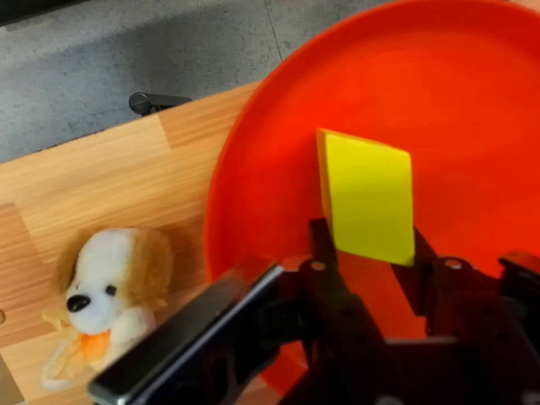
The camera is separated from the spot at (x=221, y=192) by 6.6 in.
The photo places the spot at (x=418, y=288) at a depth of 5.4 in.
Relative to the camera, the spot at (x=387, y=241) sits at a depth of 5.7 in.
The distance between the lens and the spot at (x=421, y=48) is 6.3 in.
